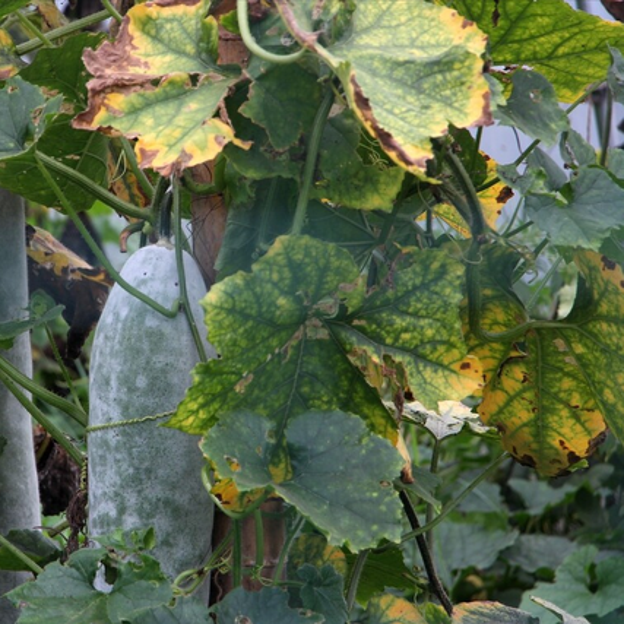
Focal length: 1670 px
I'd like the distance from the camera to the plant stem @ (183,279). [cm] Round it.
187 cm
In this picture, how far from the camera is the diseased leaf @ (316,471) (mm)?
1735 mm
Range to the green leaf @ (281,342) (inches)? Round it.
69 in
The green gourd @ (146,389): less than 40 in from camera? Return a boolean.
false
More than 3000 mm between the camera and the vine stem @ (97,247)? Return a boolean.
false
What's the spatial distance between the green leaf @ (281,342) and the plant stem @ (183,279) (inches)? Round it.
7 in
